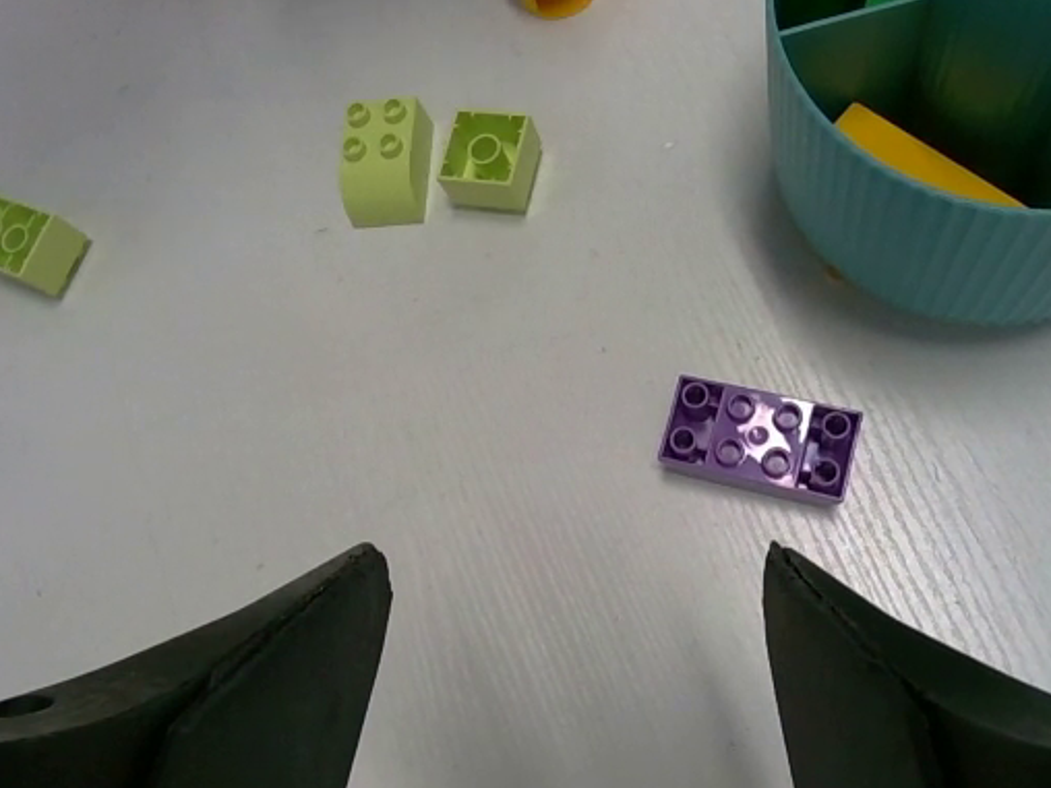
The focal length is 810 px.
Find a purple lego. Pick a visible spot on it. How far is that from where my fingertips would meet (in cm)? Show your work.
Where the fingertips would meet: at (574, 565), depth ≈ 14.9 cm
Purple lego: at (739, 437), depth ≈ 27.5 cm
Forward = object depth - fingertip depth = 27.5 - 14.9 = 12.6 cm
Right of the fingertips ≈ 5.0 cm
Down from the fingertips ≈ -2.9 cm
Total distance = √(forward² + right² + down²) = √(12.6² + 5.0² + (-2.9)²) = 13.9 cm
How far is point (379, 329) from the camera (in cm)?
33.2
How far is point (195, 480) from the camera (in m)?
0.333
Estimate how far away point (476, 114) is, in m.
0.319
